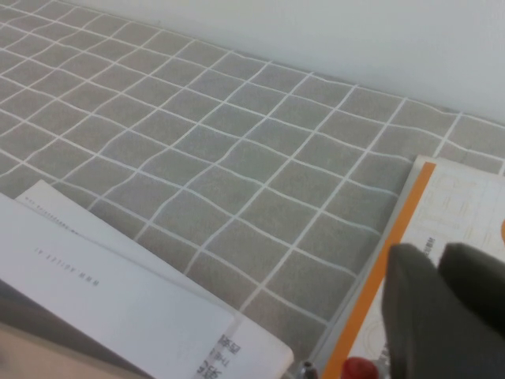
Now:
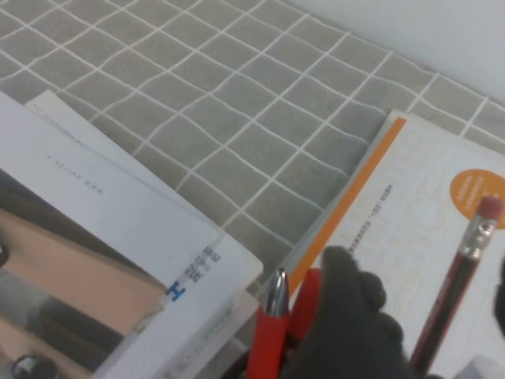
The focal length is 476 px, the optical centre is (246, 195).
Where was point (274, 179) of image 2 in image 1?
[295, 247]
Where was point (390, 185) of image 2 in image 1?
[431, 238]
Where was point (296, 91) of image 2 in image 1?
[308, 150]
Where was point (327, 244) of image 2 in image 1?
[365, 320]
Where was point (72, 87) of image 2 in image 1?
[71, 175]
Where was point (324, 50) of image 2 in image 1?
[333, 106]
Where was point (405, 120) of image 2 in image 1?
[434, 165]
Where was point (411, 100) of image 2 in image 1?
[437, 144]
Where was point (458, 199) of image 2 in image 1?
out of view
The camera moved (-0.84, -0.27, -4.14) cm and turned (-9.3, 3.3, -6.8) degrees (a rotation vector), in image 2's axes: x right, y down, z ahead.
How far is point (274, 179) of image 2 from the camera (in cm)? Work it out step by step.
In image 1: (295, 247)
Lens distortion: small
With the camera's turn undone = (295, 247) rotated by (9.3, -3.3, 6.8) degrees = (265, 173)
Parallax in x = 265 − 274 = -9 px, too small to triangulate
Depth ≈ 36.6 cm
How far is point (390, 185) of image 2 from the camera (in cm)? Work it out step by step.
In image 1: (431, 238)
Lens distortion: small
With the camera's turn undone = (431, 238) rotated by (9.3, -3.3, 6.8) degrees = (398, 180)
Parallax in x = 398 − 390 = 8 px, too small to triangulate
Depth ≈ 34.7 cm
